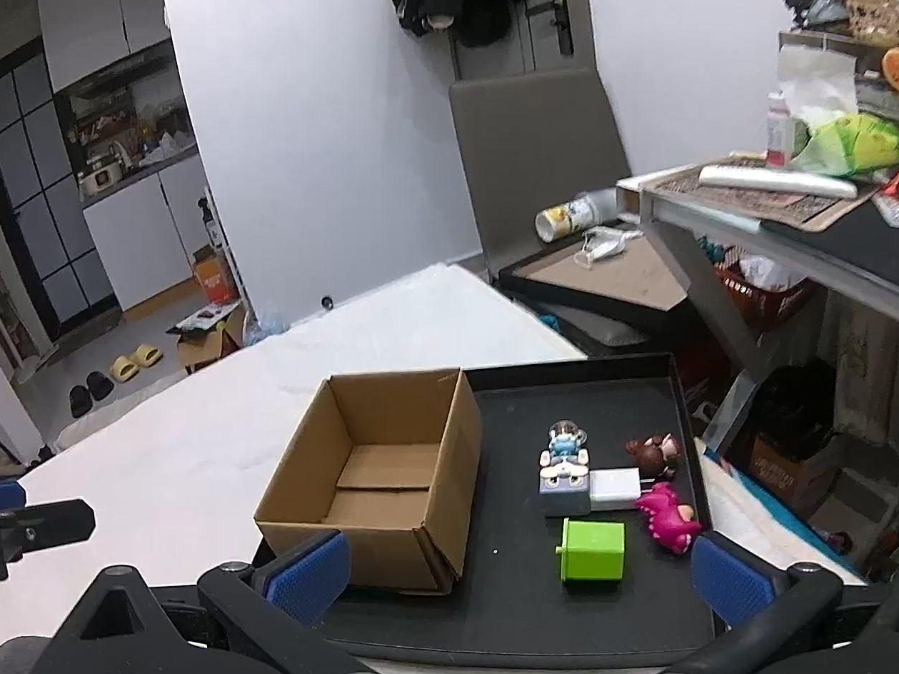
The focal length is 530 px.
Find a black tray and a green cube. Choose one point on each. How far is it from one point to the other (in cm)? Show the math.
Black tray: pixel (505, 621), depth ≈ 40.7 cm
Green cube: pixel (592, 550), depth ≈ 39.5 cm
Difference in the image plane ≈ 9.3 cm
Depth difference = 40.7 - 39.5 = 1.2 cm
Distance = sqrt(difference in the image plane^2 + depth difference^2) = sqrt(9.3^2 + 1.2^2) = 9.4 cm
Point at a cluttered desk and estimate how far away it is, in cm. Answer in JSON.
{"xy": [897, 250], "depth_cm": 34.5}
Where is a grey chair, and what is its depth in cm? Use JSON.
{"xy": [540, 128], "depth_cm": 101.9}
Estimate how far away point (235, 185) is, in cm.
144.1
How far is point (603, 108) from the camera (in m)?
1.07
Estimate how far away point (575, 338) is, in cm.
80.8
